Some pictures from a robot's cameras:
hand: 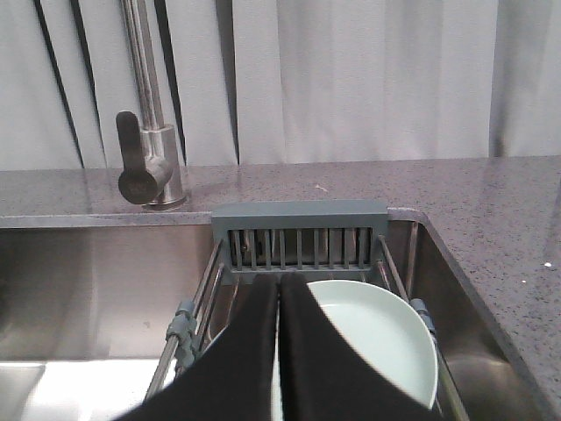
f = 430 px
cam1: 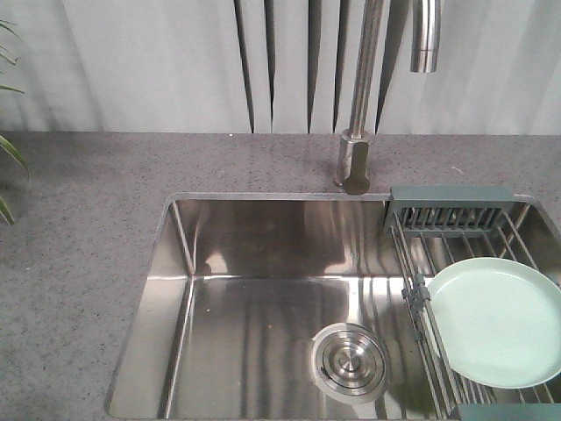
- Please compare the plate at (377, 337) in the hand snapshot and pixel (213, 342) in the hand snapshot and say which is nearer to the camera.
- Pixel (213, 342) in the hand snapshot, I think.
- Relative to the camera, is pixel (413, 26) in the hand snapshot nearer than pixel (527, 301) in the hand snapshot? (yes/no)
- No
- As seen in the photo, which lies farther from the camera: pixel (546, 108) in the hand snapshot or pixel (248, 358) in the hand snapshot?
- Pixel (546, 108) in the hand snapshot is further.
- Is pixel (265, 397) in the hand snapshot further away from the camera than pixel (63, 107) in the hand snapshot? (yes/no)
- No
